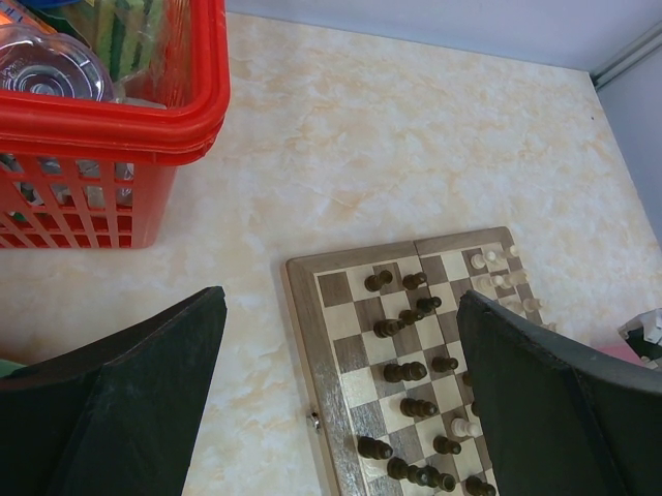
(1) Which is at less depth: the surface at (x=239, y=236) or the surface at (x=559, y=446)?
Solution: the surface at (x=559, y=446)
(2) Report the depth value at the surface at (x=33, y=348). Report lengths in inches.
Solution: around 12.1 inches
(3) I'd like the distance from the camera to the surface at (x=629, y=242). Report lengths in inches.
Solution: around 24.4 inches
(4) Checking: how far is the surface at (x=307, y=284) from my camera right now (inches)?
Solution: around 14.9 inches
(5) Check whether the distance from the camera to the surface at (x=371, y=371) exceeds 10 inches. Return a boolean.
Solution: true
